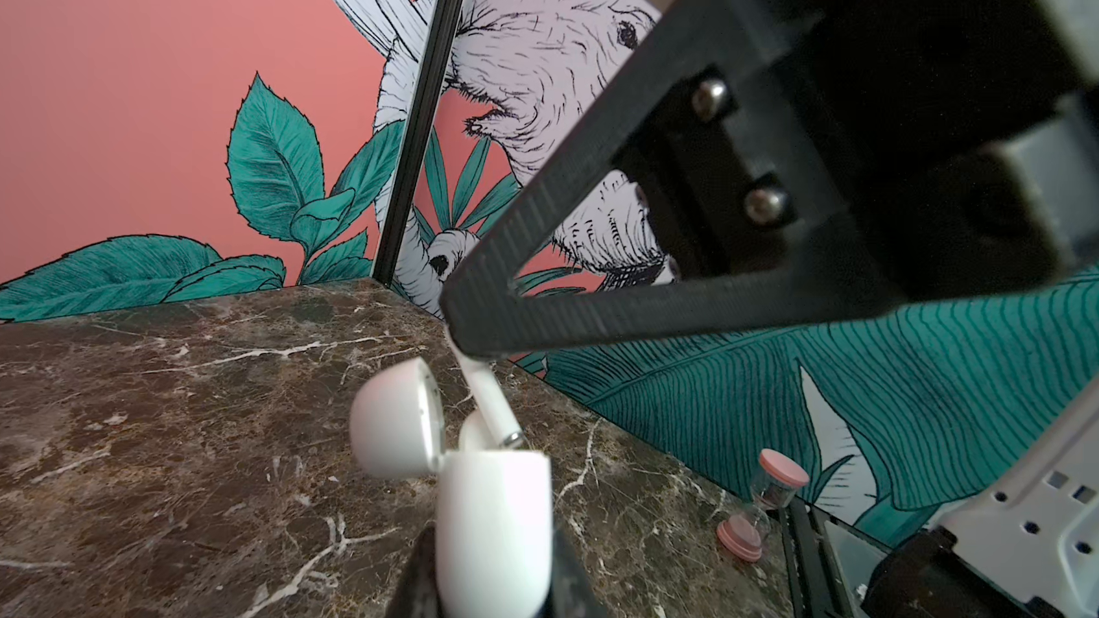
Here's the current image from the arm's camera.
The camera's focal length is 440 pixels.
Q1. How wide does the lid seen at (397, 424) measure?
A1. Roughly 17 mm.

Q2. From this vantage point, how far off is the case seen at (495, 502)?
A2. 71 mm or so.

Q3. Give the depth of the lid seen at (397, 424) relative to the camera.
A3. Somewhere near 78 mm.

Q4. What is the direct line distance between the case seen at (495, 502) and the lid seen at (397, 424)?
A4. Estimated: 21 mm.

